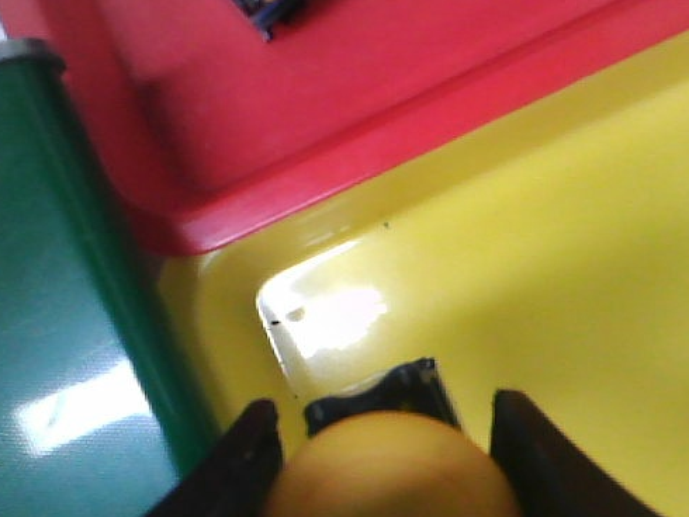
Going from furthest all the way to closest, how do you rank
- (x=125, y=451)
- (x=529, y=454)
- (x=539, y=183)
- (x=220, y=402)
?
1. (x=539, y=183)
2. (x=220, y=402)
3. (x=125, y=451)
4. (x=529, y=454)

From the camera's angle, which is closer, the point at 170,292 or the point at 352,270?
the point at 170,292

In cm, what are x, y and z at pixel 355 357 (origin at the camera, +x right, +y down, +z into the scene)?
(0.4, 3.3, 23.2)

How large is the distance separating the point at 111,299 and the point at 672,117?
0.18 metres

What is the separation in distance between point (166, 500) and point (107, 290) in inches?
4.05

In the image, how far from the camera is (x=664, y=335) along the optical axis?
0.22 meters

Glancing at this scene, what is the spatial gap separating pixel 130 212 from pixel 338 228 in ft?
0.21

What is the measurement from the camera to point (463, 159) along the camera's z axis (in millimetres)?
222

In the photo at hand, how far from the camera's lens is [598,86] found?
8.33 inches

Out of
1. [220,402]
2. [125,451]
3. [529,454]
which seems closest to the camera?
[529,454]

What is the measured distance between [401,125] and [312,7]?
0.07 m

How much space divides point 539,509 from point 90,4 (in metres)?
0.23

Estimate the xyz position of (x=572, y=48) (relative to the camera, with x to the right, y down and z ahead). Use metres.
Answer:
(0.068, -0.063, 0.202)

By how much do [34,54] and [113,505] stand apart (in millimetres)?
120

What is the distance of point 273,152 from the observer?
240mm

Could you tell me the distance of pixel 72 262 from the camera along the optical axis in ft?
0.58

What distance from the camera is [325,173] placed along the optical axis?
205 millimetres

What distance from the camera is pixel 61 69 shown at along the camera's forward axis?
0.659ft

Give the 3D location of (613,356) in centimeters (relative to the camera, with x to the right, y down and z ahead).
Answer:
(8.9, 3.2, 22.2)

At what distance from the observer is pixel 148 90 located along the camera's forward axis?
247 mm

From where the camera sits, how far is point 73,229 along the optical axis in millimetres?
180

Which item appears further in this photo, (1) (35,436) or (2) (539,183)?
(2) (539,183)
